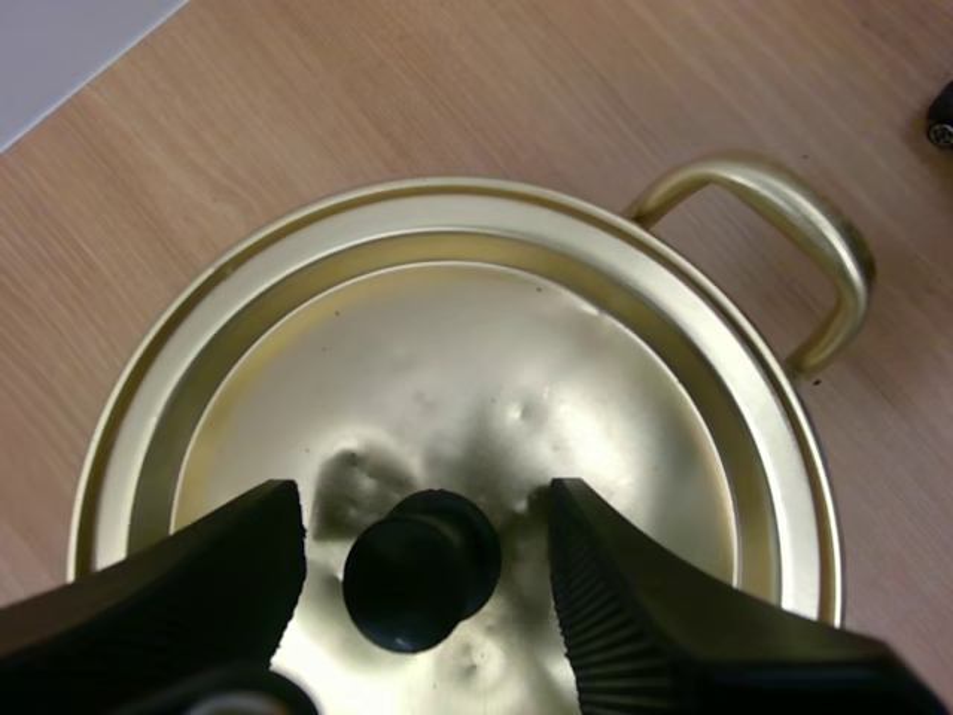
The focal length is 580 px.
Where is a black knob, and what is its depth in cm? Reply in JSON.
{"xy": [422, 569], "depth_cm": 10.7}
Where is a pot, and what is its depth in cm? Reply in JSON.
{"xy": [481, 338], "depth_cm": 14.0}
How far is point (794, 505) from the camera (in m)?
0.123
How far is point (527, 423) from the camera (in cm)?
13.8
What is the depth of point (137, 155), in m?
0.229
